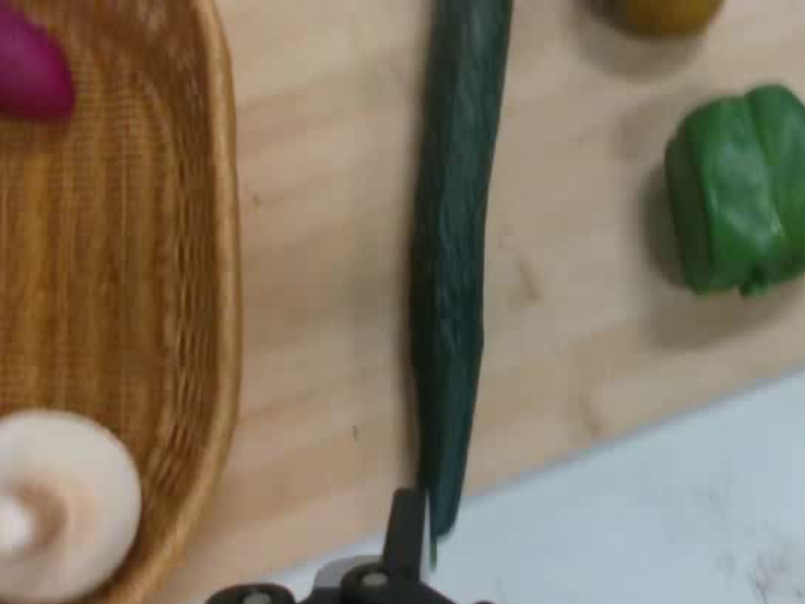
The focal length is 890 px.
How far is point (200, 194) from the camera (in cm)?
41.7
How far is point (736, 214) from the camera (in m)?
0.366
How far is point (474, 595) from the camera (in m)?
0.399
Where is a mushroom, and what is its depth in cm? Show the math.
Position in the image: (58, 510)
Endpoints: (70, 414), (70, 603)
Span in the image = 603 - 414 = 189 px
Real span ≈ 7.6 cm
Depth = focal length · real span / span in the image = 890 · 7.6 / 189 = 35.8 cm
